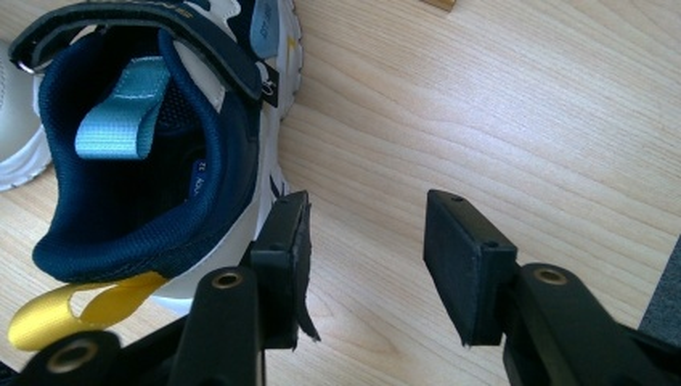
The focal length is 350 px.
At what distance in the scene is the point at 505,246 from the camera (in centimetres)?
7.2

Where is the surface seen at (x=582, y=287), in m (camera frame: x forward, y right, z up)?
(0.065, 0.046, -0.018)

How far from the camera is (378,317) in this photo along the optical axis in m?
0.191

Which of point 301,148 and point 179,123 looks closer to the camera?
point 179,123

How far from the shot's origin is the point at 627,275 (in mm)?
182

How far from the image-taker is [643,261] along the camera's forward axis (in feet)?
0.596

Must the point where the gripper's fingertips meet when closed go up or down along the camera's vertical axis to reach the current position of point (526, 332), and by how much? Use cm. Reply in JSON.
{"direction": "down", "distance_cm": 1.8}

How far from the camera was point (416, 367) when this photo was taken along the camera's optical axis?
18.6cm

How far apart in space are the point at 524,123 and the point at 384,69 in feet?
0.276

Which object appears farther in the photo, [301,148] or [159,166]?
[301,148]

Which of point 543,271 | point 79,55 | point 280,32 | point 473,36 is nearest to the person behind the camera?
point 543,271

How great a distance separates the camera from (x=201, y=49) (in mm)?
124

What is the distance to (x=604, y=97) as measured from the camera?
0.191 meters

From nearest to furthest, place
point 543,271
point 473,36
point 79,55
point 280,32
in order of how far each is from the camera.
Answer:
point 543,271 → point 79,55 → point 280,32 → point 473,36

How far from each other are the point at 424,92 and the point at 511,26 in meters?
0.063

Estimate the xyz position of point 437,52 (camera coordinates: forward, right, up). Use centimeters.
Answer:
(20.2, 5.7, 8.2)

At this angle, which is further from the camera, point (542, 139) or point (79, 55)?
point (542, 139)

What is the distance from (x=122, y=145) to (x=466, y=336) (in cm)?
11.7

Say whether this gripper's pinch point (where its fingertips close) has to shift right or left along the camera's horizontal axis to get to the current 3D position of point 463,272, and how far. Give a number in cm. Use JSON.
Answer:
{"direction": "right", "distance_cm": 1.9}

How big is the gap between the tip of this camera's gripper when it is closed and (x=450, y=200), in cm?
2.8

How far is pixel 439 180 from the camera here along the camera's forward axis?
7.67 inches

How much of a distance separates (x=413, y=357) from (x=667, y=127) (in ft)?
0.605

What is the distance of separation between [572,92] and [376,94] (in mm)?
109

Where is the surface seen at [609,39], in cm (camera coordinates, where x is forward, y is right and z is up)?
(19.4, 15.2, 8.7)

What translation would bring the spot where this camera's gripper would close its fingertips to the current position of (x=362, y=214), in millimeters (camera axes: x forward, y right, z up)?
(84, 4, -3)

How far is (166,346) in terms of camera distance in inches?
2.53

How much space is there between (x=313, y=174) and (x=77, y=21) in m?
0.122
